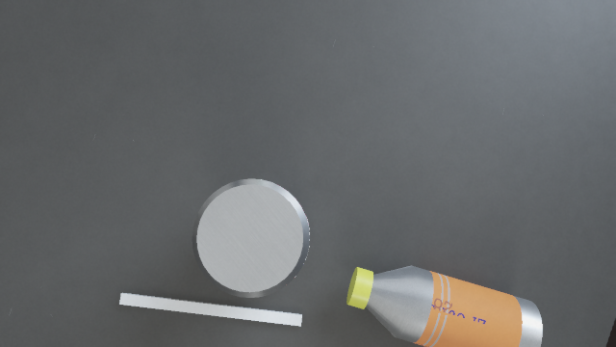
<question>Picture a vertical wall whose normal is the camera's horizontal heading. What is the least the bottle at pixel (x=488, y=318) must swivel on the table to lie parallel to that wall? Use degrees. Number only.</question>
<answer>16</answer>
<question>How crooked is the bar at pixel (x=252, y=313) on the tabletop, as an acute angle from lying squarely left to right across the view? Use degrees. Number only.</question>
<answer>7</answer>
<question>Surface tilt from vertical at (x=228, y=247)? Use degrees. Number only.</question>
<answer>90</answer>
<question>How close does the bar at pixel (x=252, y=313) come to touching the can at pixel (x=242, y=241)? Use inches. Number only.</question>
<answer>1</answer>
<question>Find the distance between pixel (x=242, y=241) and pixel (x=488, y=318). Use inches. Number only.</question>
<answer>7</answer>
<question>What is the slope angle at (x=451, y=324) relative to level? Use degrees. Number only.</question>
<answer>6</answer>
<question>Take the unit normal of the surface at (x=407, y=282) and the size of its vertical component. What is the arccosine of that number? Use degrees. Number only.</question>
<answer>47</answer>
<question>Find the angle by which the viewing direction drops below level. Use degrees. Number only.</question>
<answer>84</answer>
